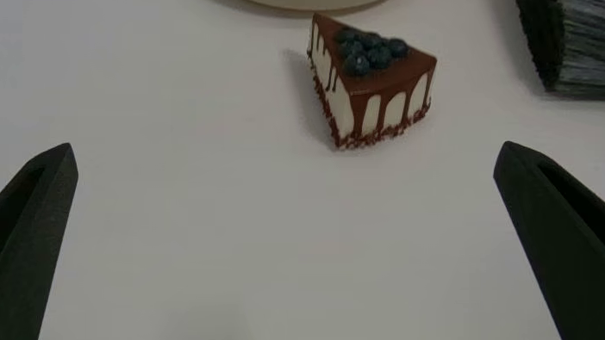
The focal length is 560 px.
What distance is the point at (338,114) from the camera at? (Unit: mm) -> 344 mm or so.
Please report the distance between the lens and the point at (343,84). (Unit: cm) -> About 32.8 cm from the camera.
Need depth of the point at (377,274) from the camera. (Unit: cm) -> 29.3 cm, roughly.
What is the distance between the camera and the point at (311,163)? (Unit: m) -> That's 0.344 m.
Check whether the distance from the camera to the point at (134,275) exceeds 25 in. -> nope
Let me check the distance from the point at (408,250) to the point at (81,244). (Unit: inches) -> 7.0 in or so.
